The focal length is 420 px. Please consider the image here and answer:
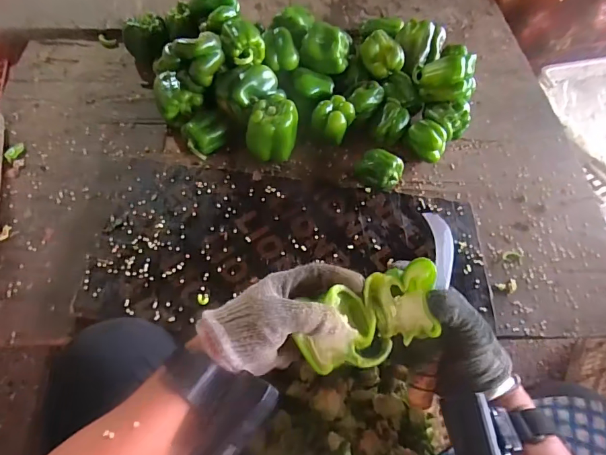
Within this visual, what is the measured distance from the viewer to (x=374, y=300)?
0.385 metres

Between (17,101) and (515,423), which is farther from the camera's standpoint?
(17,101)

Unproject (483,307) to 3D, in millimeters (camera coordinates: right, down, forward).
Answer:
(243, 108, 561)

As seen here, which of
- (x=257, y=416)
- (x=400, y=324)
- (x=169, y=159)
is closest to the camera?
(x=257, y=416)

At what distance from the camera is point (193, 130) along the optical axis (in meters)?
0.644

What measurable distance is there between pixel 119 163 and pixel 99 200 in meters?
0.074

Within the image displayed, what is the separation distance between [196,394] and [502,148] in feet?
2.090

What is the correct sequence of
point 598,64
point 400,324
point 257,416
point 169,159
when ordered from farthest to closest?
point 598,64 → point 169,159 → point 400,324 → point 257,416

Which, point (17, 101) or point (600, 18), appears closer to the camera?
point (17, 101)

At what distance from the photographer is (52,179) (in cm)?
64.7

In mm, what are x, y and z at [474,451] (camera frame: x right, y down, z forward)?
(135, 176, 329)

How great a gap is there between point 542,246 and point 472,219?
0.114 m

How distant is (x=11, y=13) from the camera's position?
2.857 feet

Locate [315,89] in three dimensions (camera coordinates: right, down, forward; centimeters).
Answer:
(2.1, -22.7, 68.8)

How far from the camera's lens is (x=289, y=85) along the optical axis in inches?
26.97

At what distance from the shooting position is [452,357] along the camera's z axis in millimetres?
361

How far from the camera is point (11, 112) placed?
707mm

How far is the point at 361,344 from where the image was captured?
0.373 metres

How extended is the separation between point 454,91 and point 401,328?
0.435 m

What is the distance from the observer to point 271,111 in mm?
640

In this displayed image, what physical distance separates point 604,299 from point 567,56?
780 mm

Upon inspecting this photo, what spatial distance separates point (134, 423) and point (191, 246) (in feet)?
0.973

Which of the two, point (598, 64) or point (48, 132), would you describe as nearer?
point (48, 132)
